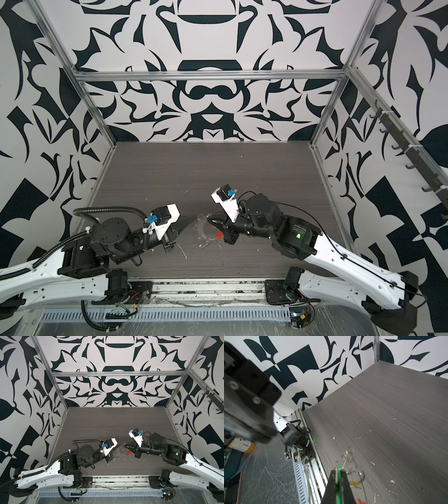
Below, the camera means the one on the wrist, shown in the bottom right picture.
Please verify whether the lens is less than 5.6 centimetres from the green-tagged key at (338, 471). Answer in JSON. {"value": false}
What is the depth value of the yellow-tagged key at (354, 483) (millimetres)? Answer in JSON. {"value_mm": 331}
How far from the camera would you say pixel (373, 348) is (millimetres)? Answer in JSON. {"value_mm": 733}
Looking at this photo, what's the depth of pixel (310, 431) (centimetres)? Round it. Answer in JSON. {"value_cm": 54}
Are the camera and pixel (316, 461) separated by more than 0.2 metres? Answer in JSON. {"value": true}
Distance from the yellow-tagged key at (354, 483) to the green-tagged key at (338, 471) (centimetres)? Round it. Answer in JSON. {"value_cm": 30}
